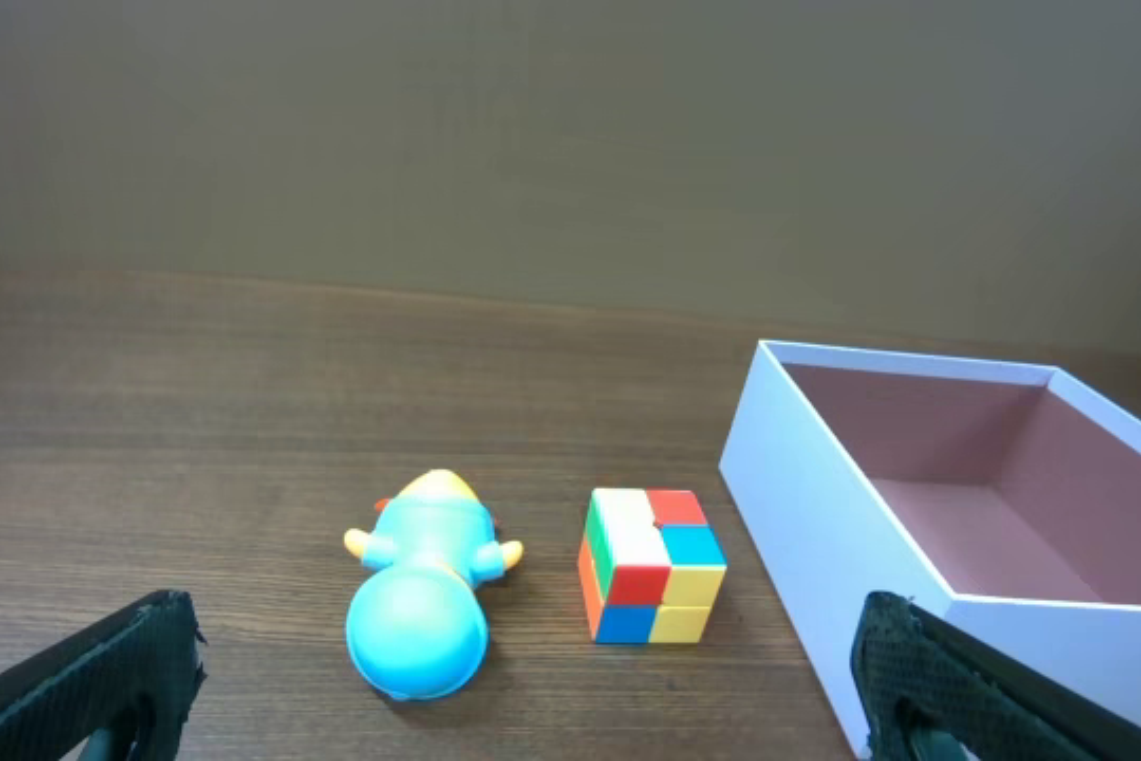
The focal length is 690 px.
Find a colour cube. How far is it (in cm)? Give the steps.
Position in the image: (651, 561)
Opposite edges: (652, 491), (652, 641)
Apparent size = 641 - 491 = 150 px
Actual size ≈ 6.6 cm
Depth = focal length × actual size / apparent size = 690 × 6.6 / 150 = 30.4 cm
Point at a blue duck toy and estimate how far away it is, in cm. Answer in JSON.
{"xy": [432, 550], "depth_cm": 29.0}
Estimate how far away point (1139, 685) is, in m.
0.247
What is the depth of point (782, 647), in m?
0.314
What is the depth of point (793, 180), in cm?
58.7
